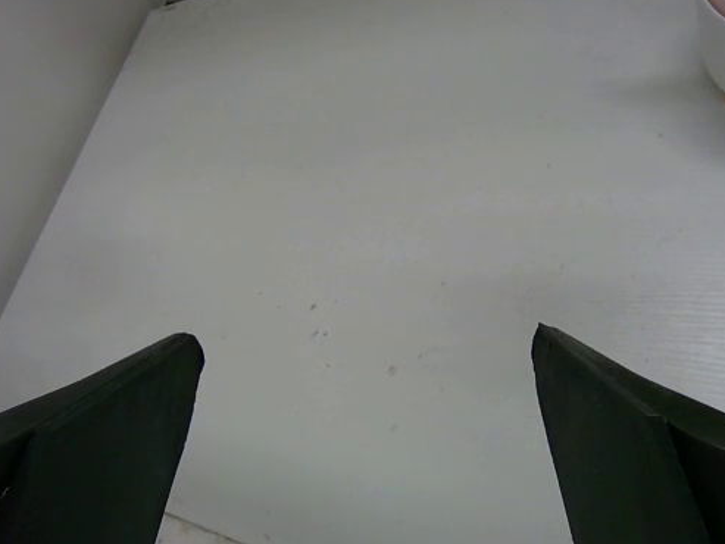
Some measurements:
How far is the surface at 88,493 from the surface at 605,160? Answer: 17.5 in.
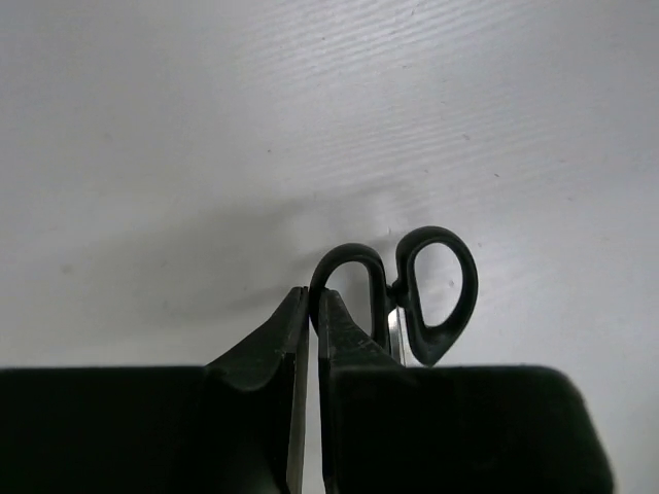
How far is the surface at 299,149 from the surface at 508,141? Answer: 3.4 in.
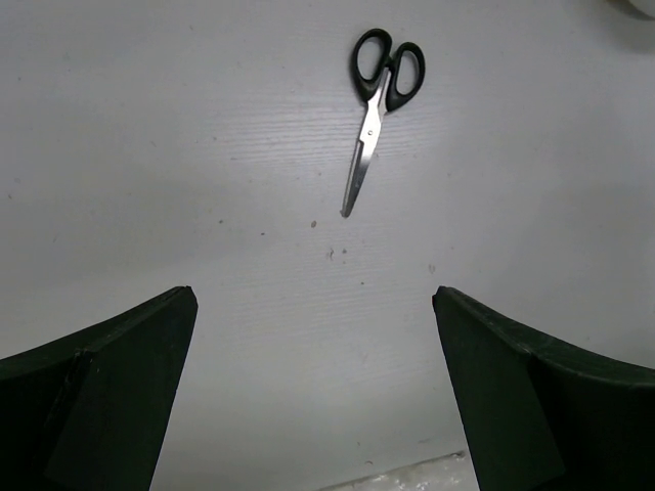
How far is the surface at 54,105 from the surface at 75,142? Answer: 1.1 in.
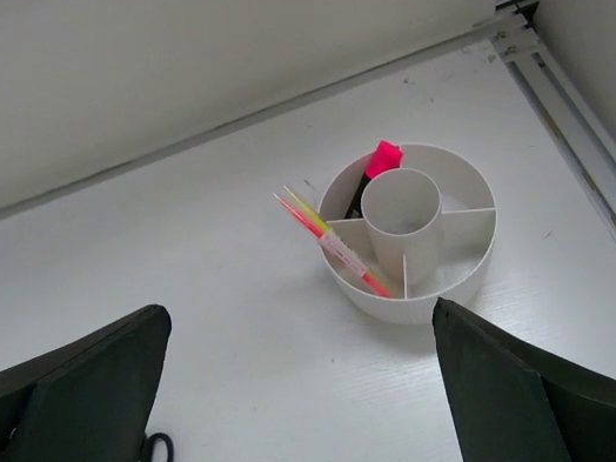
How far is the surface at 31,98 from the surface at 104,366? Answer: 21.4 in.
